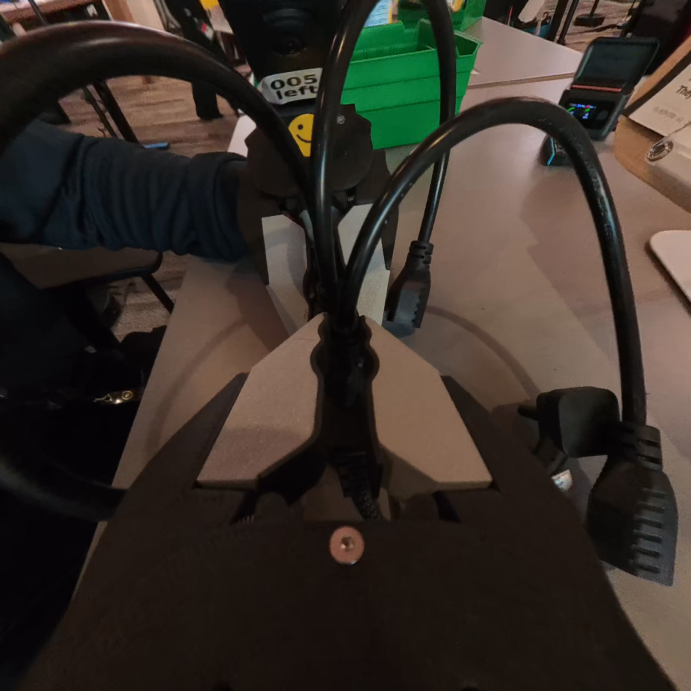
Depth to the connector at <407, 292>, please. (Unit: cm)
20.1 cm
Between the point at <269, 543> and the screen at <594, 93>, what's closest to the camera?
the point at <269, 543>
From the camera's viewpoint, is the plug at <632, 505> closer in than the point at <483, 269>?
yes
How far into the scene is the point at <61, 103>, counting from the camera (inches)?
133.7 in
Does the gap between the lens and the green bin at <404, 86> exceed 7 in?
yes
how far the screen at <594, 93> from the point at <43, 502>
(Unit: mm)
619 mm
